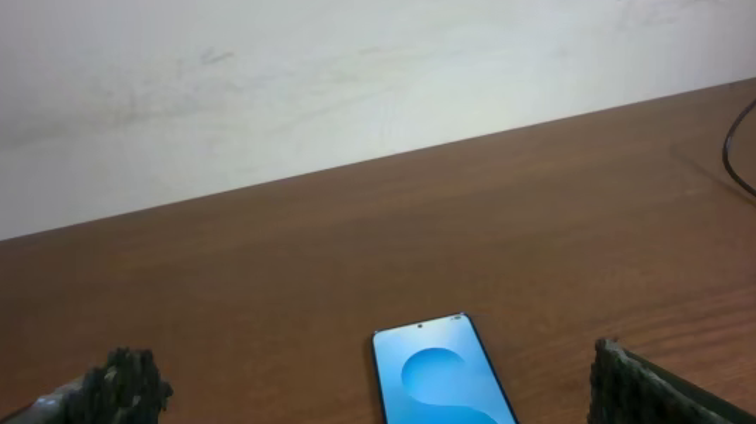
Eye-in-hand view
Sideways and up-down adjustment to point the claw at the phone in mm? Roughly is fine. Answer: right: 43 and down: 156
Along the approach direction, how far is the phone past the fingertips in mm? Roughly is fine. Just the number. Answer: 114
